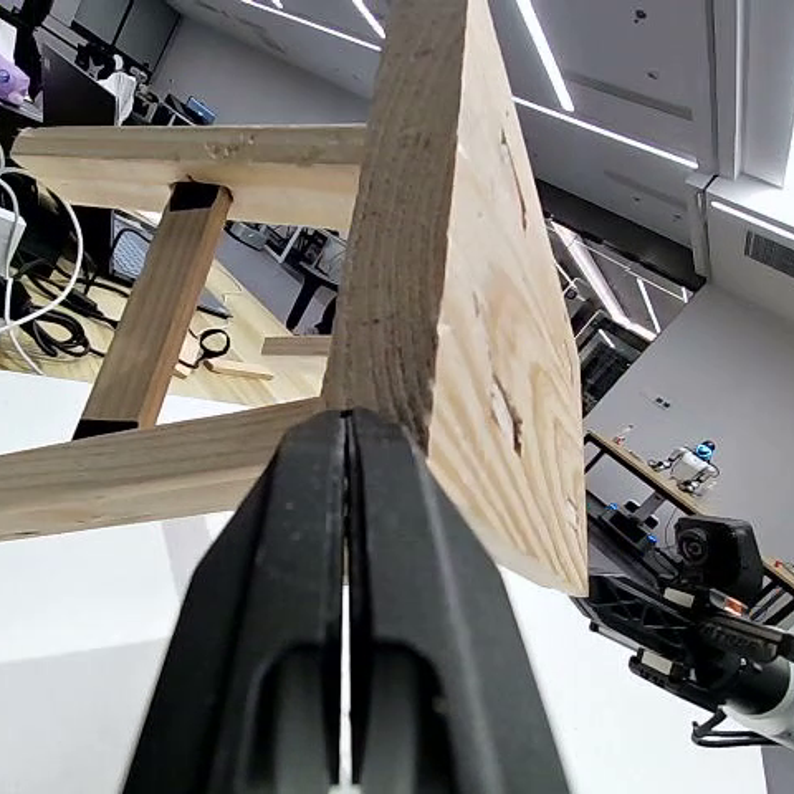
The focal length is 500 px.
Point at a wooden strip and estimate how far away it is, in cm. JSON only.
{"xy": [196, 467], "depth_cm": 12.9}
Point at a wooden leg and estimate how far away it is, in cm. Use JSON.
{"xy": [133, 379], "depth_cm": 19.4}
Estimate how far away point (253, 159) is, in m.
0.178
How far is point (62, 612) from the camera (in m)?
0.292
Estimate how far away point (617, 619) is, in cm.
31.1
